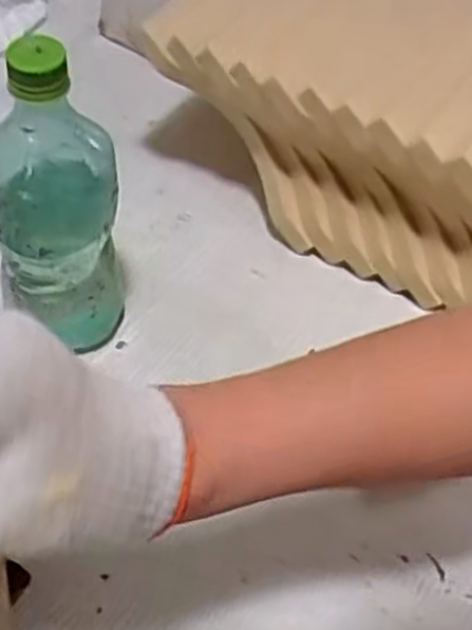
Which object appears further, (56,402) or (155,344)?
(155,344)

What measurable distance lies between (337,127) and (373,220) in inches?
2.88

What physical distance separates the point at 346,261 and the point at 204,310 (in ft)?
0.363

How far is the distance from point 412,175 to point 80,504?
365 mm

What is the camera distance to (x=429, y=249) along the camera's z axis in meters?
0.566

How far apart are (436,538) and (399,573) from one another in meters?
0.032

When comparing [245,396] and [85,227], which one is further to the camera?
[85,227]

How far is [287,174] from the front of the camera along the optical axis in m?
0.602

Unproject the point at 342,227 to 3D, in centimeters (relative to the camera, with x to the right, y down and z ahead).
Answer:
(7.4, -6.0, 58.6)

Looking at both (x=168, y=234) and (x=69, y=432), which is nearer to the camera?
(x=69, y=432)

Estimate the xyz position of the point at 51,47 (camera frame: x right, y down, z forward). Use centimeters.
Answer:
(-9.3, -13.3, 41.0)

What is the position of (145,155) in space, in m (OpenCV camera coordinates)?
(-0.075, -0.129, 0.669)

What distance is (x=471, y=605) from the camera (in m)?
0.443

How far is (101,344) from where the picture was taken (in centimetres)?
53.8

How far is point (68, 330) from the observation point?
515 mm

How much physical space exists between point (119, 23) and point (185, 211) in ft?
0.781

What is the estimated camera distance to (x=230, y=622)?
42.4 centimetres

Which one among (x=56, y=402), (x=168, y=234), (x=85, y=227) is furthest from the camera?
(x=168, y=234)

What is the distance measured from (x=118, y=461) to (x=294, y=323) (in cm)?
31.9

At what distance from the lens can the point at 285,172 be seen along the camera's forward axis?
0.603 m

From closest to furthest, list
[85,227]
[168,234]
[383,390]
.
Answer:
1. [383,390]
2. [85,227]
3. [168,234]

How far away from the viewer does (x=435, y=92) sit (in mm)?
899

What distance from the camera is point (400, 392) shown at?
0.982 feet
